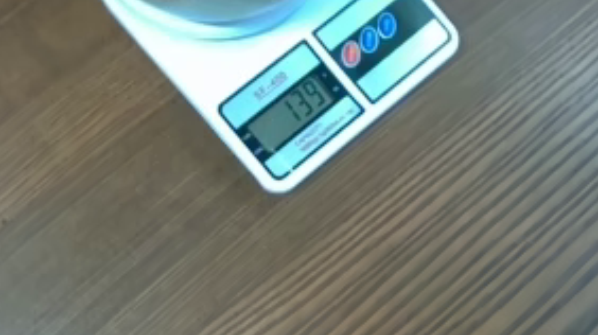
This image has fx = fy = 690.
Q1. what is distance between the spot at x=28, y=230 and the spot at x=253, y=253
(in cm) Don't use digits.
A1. thirteen centimetres

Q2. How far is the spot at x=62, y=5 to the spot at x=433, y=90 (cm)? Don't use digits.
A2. twenty-three centimetres

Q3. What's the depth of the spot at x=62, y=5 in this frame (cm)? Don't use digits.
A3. forty-two centimetres

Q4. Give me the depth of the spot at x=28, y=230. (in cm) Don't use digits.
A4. thirty-eight centimetres

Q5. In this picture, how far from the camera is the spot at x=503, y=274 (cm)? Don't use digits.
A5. forty centimetres

